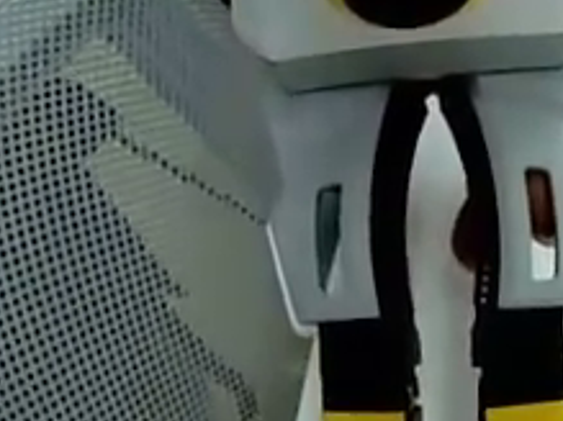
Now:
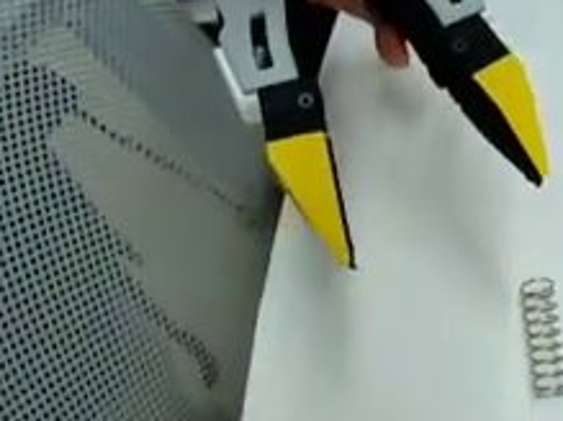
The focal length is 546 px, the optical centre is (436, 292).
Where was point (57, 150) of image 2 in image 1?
[93, 176]
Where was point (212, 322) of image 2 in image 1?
[254, 357]
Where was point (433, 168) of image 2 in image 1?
hidden
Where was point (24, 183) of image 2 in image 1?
[53, 206]
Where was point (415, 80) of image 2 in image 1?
hidden
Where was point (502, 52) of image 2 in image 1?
moved
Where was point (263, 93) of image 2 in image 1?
moved
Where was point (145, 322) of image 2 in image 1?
[185, 364]
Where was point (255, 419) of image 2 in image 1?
out of view
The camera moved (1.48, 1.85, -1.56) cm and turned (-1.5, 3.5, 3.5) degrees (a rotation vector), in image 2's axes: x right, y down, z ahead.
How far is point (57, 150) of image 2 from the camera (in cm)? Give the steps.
Same point in image 1: (93, 176)
Lens distortion: too large to triangulate
Depth by eye ≈ 17.0 cm
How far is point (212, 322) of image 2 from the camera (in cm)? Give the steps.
Same point in image 1: (254, 357)
Lens distortion: too large to triangulate
Depth by eye ≈ 26.5 cm
